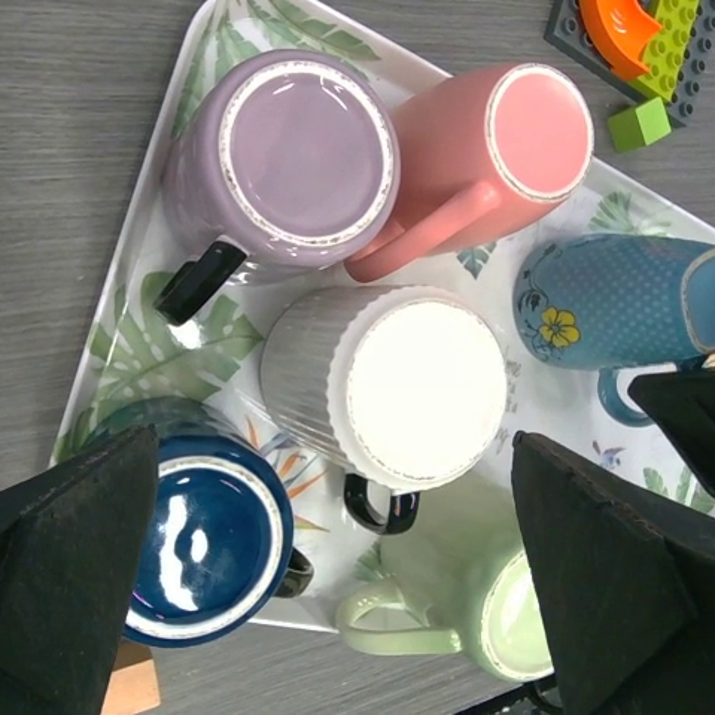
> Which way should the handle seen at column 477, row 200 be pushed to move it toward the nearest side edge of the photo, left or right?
right
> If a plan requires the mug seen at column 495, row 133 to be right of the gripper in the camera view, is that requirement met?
yes
